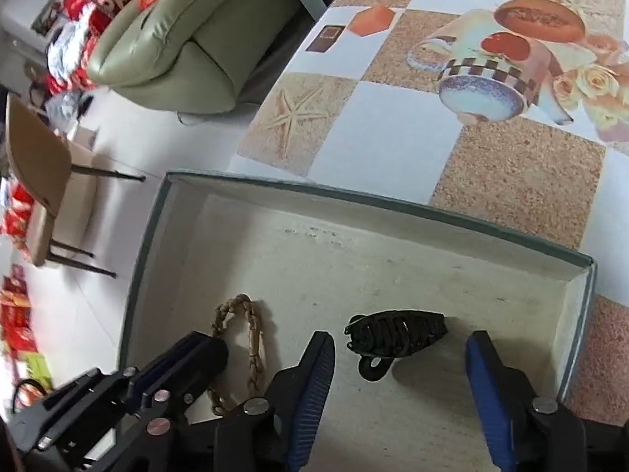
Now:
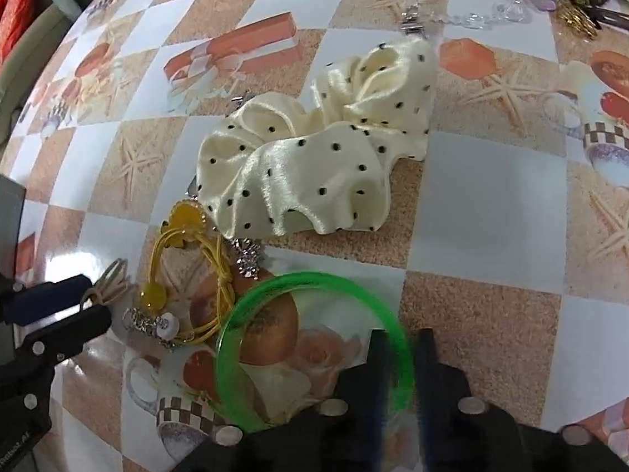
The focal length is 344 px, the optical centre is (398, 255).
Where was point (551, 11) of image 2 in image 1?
out of view
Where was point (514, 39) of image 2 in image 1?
out of view
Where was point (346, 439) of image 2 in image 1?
on the gripper
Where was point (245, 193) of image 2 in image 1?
out of view
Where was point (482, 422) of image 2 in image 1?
on the gripper
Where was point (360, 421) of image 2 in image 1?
on the gripper
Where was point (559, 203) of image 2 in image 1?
out of view
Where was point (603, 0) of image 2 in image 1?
out of view
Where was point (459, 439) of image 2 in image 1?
on the gripper
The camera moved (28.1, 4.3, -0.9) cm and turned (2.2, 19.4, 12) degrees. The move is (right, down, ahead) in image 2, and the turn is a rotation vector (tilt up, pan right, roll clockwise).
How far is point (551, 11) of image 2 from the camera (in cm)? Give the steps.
In image 1: out of view, so can't triangulate
Depth by eye ≈ 16.5 cm
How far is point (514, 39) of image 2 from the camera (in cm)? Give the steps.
In image 1: out of view, so can't triangulate
Depth by eye ≈ 15.8 cm
